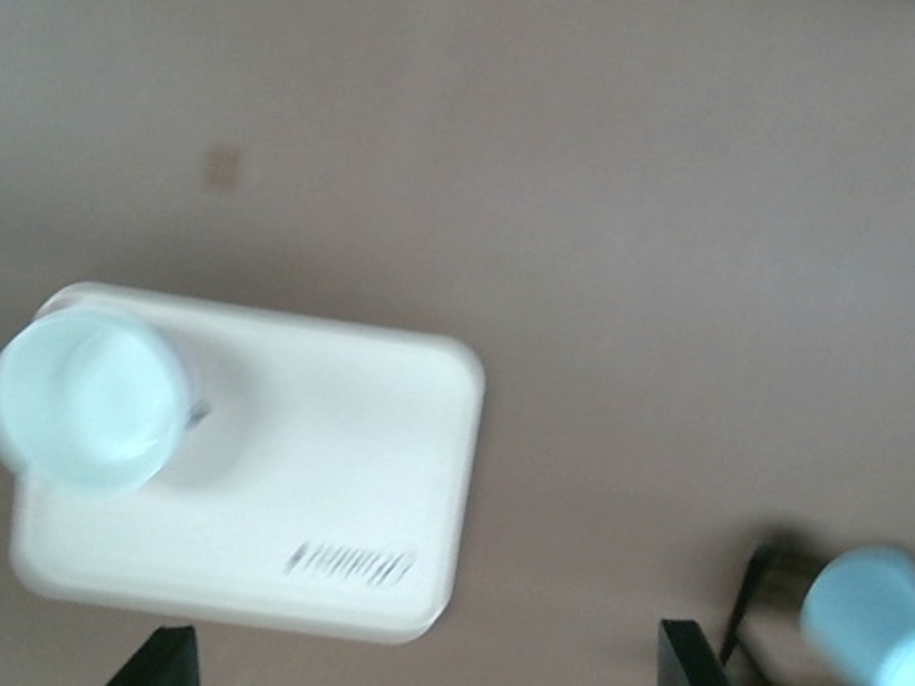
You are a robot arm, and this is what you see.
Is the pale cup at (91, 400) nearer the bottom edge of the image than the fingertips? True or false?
False.

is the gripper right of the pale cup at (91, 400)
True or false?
True.

